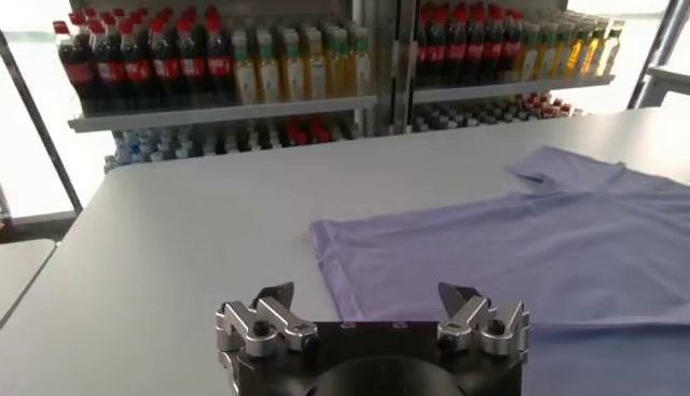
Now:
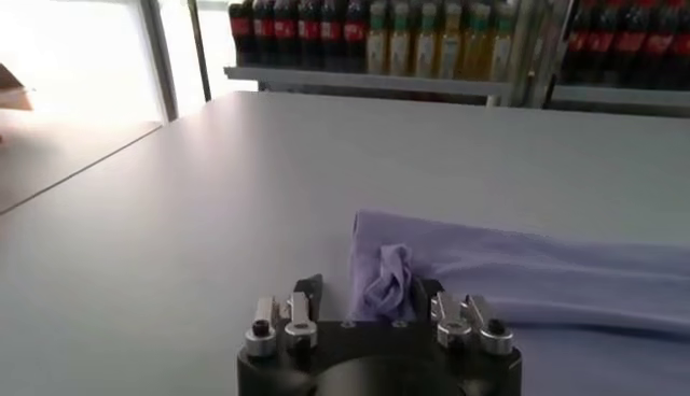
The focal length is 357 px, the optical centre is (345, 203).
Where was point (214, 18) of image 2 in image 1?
[27, 56]
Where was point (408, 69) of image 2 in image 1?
[281, 95]
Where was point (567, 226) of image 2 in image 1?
[493, 253]
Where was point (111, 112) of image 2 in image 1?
out of view
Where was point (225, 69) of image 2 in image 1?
[71, 123]
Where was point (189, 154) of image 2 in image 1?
[118, 273]
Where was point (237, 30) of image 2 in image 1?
[76, 77]
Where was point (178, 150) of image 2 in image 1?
[100, 271]
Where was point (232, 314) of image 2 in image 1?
out of view
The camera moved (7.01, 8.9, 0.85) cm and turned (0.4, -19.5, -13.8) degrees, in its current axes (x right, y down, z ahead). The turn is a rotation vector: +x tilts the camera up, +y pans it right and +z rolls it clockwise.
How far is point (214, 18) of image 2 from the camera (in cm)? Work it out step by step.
Match in image 1: (27, 56)
Lens distortion: small
Without the rotation = (27, 56) rotated by (-0.4, 19.5, 13.8) degrees = (232, 40)
Shift in y = 40 - 18 = 22 px
Pixels from centre = 40 - 203 = -163 px
Depth = (focal length · move down - pixels from centre · move ahead) / shift = (357 · 8.9 - (-163) · 0.85) / 22 = (3177.3 - (-138.55)) / 22 = 3315.85 / 22 = 150.7 cm
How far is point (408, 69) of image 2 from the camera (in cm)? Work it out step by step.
Match in image 1: (281, 95)
Lens distortion: small
Without the rotation = (281, 95) rotated by (-0.4, 19.5, 13.8) degrees = (430, 99)
Shift in y = 99 - 69 = 30 px
Pixels from centre = 99 - 203 = -104 px
Depth = (focal length · move down - pixels from centre · move ahead) / shift = (357 · 8.9 - (-104) · 0.85) / 30 = (3177.3 - (-88.4)) / 30 = 3265.7 / 30 = 108.9 cm
